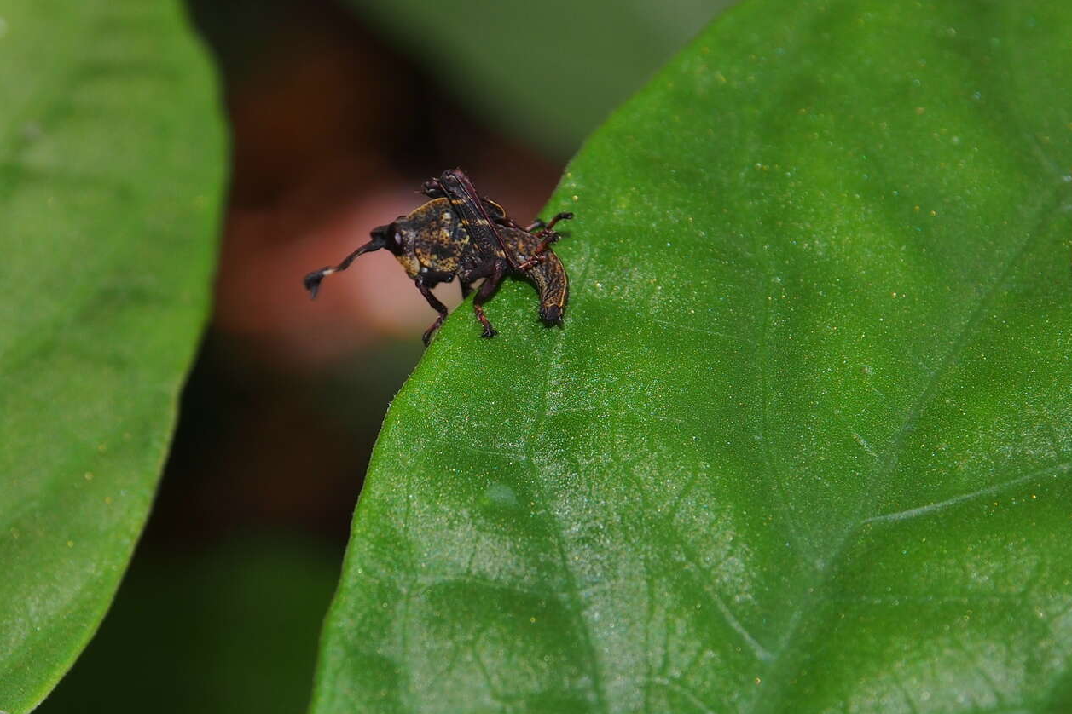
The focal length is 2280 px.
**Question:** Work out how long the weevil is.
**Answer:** 0.012 m

